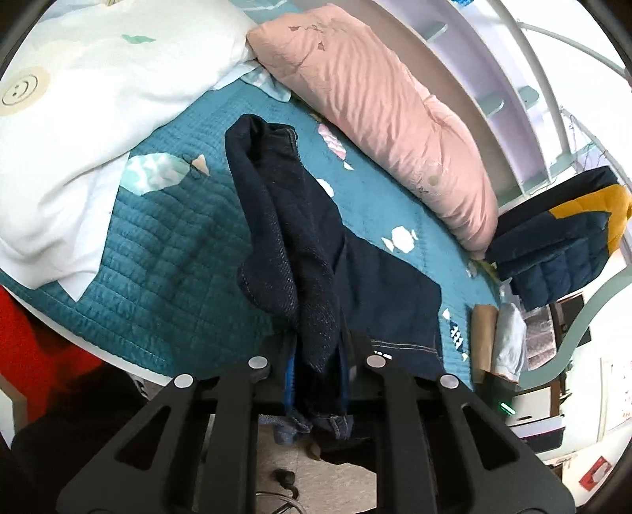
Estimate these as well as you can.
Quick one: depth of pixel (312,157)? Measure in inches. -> 17.6in
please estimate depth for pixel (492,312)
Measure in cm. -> 57.2cm
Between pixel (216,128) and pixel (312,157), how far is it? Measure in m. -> 0.196m
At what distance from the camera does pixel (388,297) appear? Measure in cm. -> 36.8cm
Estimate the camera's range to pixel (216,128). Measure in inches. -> 12.6in
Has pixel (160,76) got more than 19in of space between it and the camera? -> No
